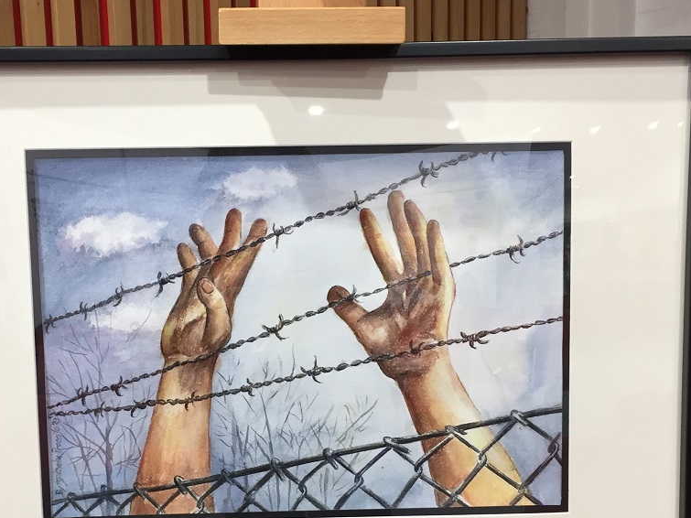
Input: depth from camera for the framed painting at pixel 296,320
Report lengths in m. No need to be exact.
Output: roughly 1.07 m
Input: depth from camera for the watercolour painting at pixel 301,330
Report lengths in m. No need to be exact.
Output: roughly 1.07 m
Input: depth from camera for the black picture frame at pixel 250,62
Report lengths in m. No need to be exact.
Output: roughly 1.03 m
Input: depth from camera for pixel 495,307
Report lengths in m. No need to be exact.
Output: roughly 1.07 m
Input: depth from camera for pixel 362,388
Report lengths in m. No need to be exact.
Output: roughly 1.08 m
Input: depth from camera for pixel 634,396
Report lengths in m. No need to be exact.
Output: roughly 1.07 m
